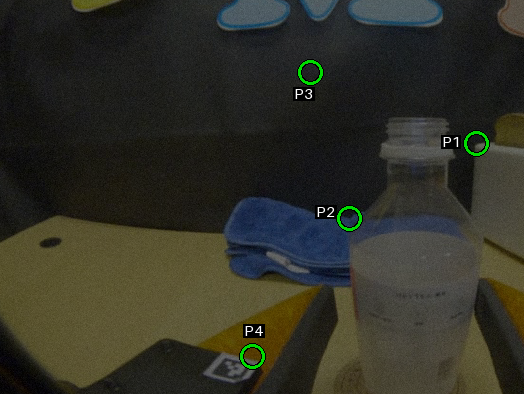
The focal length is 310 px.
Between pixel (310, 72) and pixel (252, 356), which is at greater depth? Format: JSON {"answer": "pixel (310, 72)"}
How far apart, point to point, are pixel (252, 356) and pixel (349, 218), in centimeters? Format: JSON {"answer_cm": 41}
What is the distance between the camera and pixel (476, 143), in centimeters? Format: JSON {"answer_cm": 40}
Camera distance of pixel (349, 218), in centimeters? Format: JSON {"answer_cm": 48}
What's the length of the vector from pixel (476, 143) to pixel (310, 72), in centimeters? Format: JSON {"answer_cm": 30}
